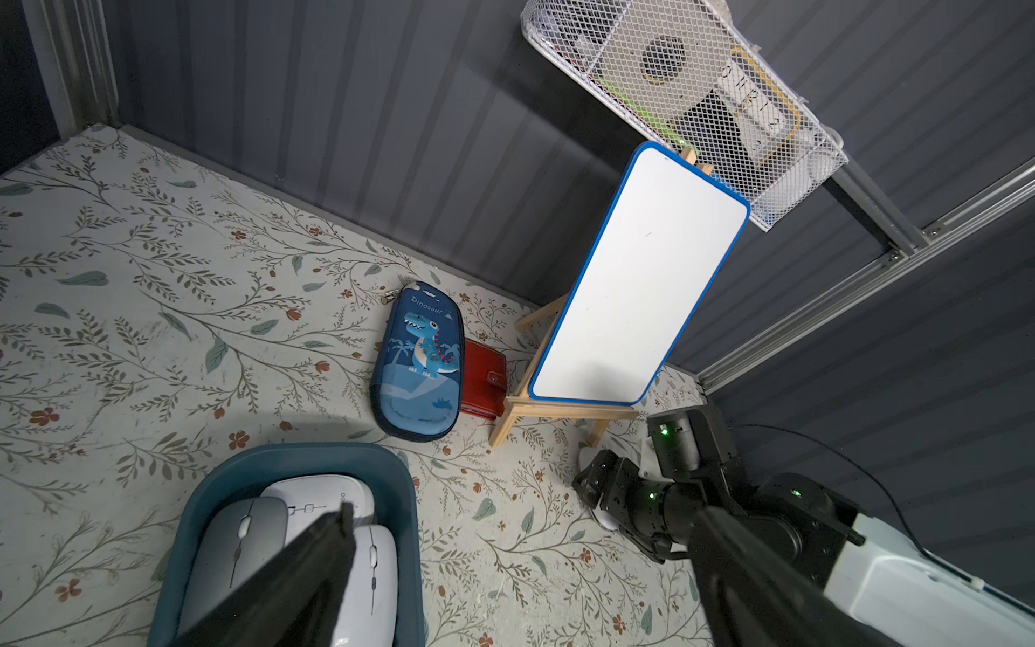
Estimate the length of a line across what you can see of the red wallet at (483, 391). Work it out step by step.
Physical span ≈ 10.3 cm
Edge pixels: (482, 417), (487, 346)
Span in the image = √((487 - 482)² + (417 - 346)²) = 71 px
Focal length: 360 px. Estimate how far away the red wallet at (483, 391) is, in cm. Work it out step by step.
Depth = focal length · physical span / span in the image = 360 · 10.3 / 71 = 52.2 cm
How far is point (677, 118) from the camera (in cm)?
39.4
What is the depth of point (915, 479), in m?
0.57
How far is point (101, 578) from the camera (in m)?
0.26
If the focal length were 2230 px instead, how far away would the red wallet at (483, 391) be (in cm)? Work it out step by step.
Depth = focal length · physical span / span in the image = 2230 · 10.3 / 71 = 323.5 cm
